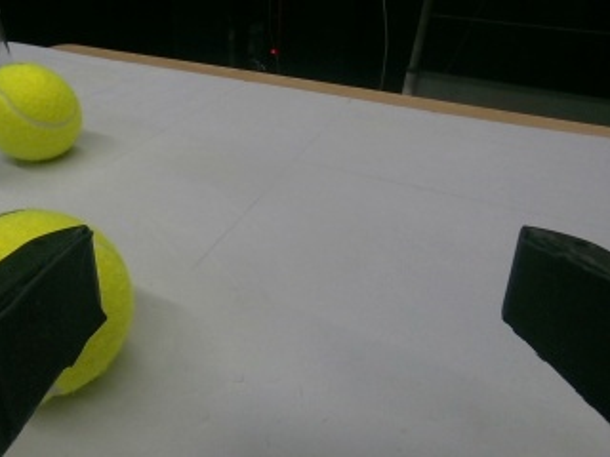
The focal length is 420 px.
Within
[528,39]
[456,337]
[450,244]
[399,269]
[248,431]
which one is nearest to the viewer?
[248,431]

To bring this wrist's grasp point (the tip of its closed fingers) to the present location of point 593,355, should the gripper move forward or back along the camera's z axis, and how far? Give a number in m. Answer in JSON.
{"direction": "back", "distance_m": 0.037}

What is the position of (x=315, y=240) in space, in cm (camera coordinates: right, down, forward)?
(0.5, 0.7, 23.0)

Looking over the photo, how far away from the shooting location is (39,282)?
63 mm

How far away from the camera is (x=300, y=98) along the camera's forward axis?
413mm

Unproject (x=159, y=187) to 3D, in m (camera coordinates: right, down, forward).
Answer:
(-0.095, -0.027, 0.263)

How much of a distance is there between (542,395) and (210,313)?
135 millimetres

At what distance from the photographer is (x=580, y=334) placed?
7.8 cm

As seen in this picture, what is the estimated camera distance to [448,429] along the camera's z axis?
150 mm

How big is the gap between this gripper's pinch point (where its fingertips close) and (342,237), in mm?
124

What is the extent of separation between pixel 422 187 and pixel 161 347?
198 millimetres

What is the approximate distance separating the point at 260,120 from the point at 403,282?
0.213m

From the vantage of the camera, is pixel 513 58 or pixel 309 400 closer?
pixel 309 400

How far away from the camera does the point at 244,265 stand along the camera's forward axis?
20.9 centimetres

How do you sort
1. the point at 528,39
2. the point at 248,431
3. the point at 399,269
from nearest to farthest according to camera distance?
the point at 248,431 < the point at 399,269 < the point at 528,39

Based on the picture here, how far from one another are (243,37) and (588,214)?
179.6cm

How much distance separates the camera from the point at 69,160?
0.285m

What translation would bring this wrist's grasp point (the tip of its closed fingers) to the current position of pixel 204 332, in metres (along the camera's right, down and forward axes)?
(-0.041, 0.038, 0.061)

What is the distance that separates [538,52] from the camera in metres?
1.460

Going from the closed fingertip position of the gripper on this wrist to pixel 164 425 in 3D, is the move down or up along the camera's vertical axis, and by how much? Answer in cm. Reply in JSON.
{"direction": "down", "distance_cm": 6.2}

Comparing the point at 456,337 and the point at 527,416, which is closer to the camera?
the point at 527,416

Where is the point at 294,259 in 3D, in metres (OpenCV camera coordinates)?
(-0.006, 0.016, 0.216)

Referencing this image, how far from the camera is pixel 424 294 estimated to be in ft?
0.669

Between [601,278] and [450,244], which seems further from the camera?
[450,244]

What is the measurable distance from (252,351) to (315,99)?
0.303 metres

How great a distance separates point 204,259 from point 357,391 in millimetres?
99

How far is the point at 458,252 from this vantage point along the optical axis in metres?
0.233
